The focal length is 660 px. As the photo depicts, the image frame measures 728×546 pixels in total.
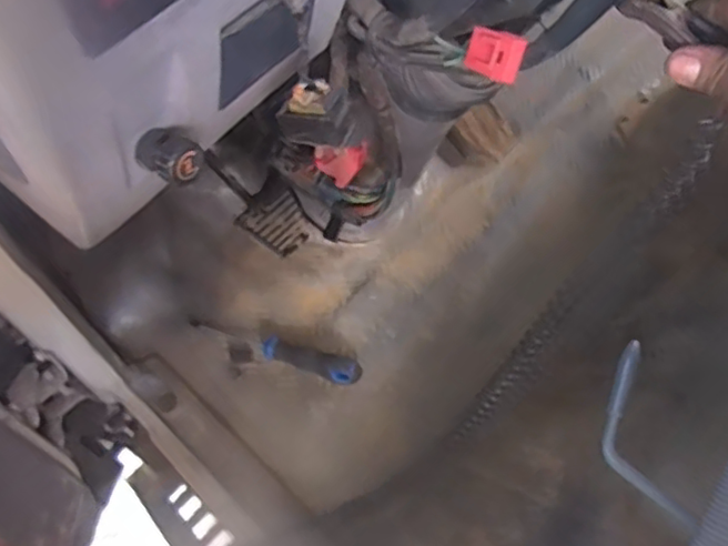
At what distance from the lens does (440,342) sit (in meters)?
0.763

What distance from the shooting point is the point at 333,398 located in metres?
0.743

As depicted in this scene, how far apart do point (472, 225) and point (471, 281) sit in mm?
89

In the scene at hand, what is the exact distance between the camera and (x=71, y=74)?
287 mm

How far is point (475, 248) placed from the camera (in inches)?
32.43

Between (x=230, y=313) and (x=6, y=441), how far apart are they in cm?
32.2

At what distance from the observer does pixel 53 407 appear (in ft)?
2.434

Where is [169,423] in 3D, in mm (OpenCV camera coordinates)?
(-213, 165, 738)

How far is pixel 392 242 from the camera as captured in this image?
828mm

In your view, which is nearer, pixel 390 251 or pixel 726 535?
pixel 726 535

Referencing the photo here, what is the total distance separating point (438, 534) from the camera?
1.914 feet

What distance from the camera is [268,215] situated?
68.0 centimetres

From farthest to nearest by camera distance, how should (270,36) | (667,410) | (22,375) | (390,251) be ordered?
(390,251), (22,375), (667,410), (270,36)

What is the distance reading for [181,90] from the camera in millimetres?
354

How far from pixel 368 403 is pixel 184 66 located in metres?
0.481

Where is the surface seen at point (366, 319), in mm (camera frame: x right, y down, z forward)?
(4, 55, 785)

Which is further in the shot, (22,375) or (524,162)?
(524,162)

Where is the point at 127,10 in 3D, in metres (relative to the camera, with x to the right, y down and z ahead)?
(-0.097, -0.108, 0.278)

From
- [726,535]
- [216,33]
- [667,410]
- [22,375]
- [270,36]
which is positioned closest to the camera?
[726,535]

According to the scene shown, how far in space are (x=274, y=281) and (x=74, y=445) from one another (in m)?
0.322

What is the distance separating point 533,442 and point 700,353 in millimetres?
164

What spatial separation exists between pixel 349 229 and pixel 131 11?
1.770ft

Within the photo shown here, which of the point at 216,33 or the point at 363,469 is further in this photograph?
the point at 363,469
